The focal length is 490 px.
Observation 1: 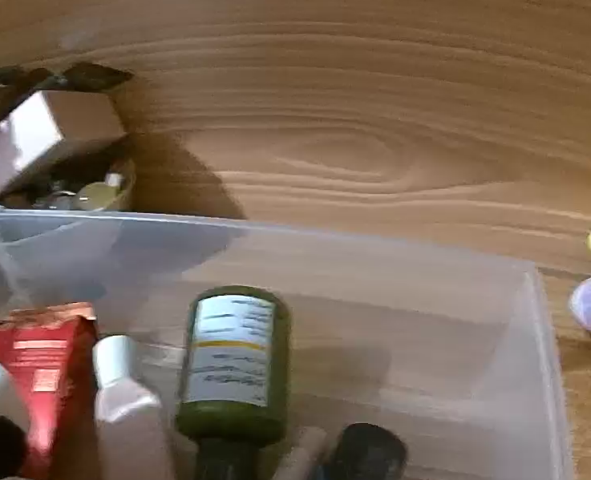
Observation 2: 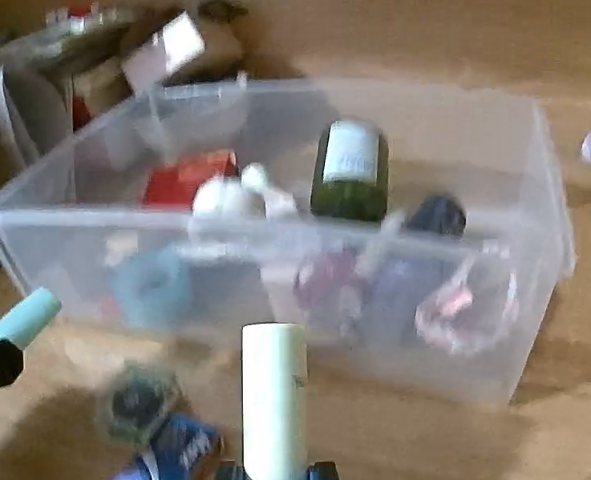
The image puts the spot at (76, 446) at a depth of 18 centimeters.
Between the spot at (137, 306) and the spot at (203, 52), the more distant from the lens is the spot at (203, 52).
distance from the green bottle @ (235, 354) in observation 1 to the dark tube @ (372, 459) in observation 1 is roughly 6 centimeters
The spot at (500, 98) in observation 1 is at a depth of 25 centimeters.
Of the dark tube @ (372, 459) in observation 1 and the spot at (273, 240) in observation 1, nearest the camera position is the dark tube @ (372, 459) in observation 1.
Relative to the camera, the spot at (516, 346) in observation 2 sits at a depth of 16 centimeters.
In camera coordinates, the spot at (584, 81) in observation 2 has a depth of 33 centimeters.
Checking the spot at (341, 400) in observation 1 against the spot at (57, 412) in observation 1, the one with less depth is the spot at (57, 412) in observation 1.
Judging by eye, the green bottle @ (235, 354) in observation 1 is 16 centimeters from the camera.
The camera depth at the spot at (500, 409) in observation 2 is 17 centimeters.
